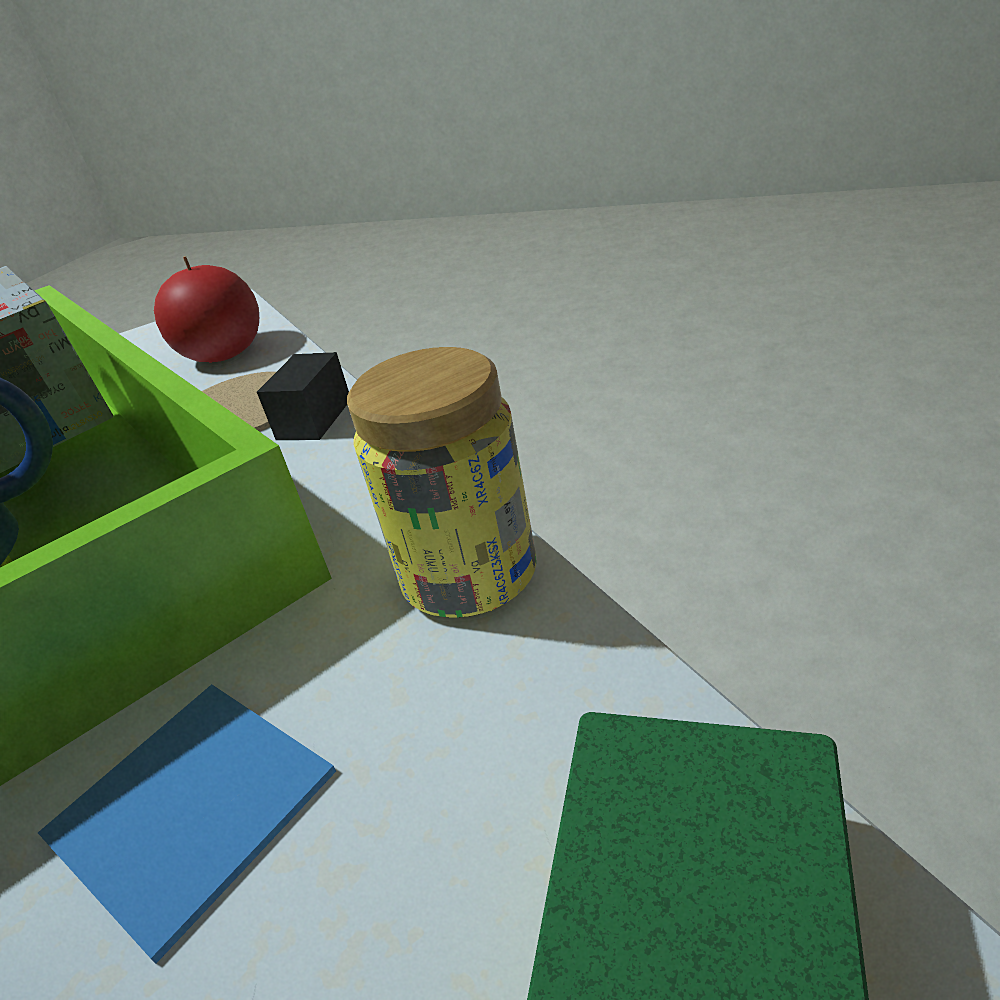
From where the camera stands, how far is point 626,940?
0.17m

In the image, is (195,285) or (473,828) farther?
(195,285)

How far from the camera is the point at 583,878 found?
0.594 feet

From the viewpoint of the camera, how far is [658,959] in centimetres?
16.4

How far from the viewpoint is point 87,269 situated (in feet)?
12.81

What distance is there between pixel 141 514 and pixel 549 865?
0.19 metres

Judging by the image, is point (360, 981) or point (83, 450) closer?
point (360, 981)

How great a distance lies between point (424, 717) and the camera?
10.90 inches

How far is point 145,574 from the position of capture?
11.43 inches

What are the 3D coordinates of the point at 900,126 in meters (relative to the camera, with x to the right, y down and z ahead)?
(1.488, -1.388, 2.760)

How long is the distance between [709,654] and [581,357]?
115.1 centimetres

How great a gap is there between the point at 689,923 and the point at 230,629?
0.747 feet

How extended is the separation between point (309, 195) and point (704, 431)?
2.87m

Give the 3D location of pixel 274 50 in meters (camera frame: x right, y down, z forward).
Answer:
(-1.030, -2.053, 3.393)

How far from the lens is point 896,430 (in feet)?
5.29

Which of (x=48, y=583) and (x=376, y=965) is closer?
(x=376, y=965)

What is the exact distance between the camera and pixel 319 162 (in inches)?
143.73
